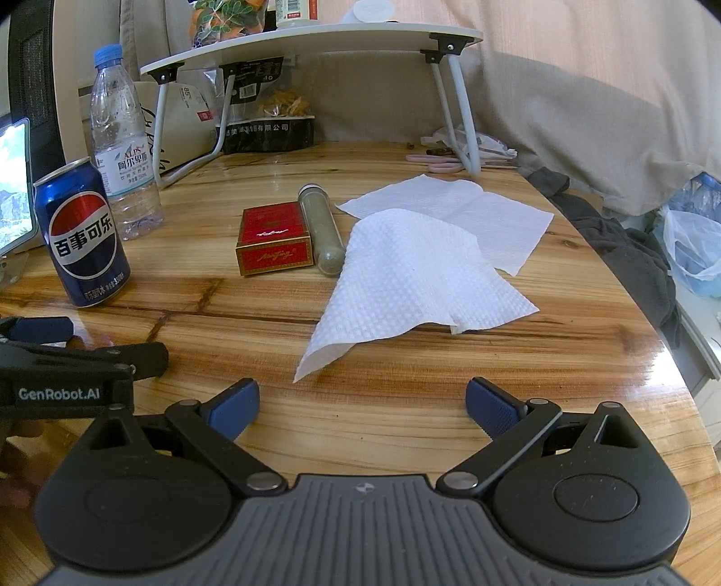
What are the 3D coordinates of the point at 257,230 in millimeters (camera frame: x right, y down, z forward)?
(-80, -59, 242)

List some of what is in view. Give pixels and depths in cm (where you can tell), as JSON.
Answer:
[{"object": "small white folding lap table", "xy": [315, 38], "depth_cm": 31.7}, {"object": "slim glass tube", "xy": [322, 225]}, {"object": "crumpled white paper towel", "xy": [415, 283], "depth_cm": 16.9}, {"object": "red cigarette pack", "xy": [275, 238], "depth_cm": 22.8}, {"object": "dark snack package", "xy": [267, 131], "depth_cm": 55.2}]

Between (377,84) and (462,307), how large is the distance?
54.8 cm

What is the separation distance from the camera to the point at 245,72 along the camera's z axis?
0.496m

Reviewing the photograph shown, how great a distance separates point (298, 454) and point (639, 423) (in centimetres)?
17.8

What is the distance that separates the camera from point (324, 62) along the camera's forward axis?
50.7 cm

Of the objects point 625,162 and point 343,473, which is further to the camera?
point 625,162

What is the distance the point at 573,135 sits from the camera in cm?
50.6

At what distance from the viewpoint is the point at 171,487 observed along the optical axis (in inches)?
1.90

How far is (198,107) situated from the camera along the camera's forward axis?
55.9 cm

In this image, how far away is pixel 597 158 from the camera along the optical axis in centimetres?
51.2

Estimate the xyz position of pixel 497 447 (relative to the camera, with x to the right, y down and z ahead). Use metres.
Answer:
(0.030, 0.031, 0.066)

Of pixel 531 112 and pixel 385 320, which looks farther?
pixel 531 112

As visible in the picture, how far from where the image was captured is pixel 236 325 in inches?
7.54

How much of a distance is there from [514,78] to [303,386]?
2.135 ft

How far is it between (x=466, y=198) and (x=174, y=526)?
1.260ft

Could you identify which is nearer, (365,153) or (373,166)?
(373,166)

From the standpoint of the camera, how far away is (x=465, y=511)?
0.046 m
